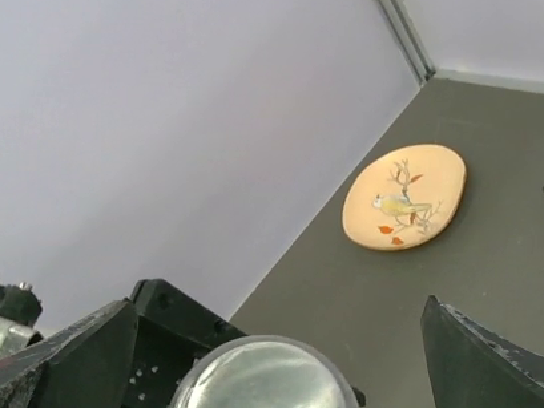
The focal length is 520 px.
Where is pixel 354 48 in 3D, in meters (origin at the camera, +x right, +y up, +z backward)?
(0.144, 0.269, -0.919)

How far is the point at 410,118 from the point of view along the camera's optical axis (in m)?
0.930

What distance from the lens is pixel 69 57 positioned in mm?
690

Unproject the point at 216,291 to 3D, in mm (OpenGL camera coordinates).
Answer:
(-97, -154, -909)

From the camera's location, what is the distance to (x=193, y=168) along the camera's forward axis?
0.822 m

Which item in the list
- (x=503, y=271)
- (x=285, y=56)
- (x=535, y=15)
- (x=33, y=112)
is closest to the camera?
(x=503, y=271)

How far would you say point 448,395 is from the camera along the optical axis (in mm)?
119

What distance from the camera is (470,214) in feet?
2.384

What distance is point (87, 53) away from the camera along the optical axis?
70.0 centimetres

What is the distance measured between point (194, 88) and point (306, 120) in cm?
21.3

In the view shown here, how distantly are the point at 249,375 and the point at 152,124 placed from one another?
63.9 cm

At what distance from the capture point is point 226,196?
2.844ft

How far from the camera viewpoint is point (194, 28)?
765 mm

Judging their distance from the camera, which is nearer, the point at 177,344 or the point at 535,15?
the point at 177,344

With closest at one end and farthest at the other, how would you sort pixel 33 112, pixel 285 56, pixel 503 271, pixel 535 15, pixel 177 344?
pixel 177 344 < pixel 503 271 < pixel 33 112 < pixel 535 15 < pixel 285 56

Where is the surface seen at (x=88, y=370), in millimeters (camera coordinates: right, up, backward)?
(-39, -36, -111)

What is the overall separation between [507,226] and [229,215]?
434mm

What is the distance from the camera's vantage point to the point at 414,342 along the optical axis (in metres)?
0.654

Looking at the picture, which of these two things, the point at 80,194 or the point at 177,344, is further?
the point at 80,194

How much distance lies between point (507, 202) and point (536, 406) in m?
0.686

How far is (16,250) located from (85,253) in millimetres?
92

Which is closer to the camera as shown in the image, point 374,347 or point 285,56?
point 374,347

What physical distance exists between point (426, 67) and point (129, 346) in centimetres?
96.3
